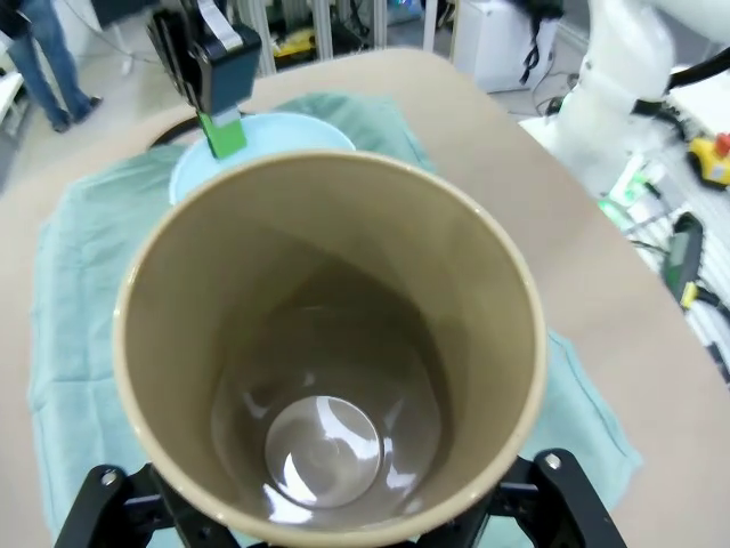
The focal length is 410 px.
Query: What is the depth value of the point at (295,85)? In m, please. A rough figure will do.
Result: 0.43 metres
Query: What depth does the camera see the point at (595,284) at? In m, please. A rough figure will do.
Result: 0.28 metres
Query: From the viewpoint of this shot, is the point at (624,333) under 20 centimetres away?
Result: no
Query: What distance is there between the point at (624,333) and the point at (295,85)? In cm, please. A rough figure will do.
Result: 41 centimetres
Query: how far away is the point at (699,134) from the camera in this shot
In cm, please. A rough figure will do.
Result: 57 centimetres
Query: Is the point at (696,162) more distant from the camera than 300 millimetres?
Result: yes
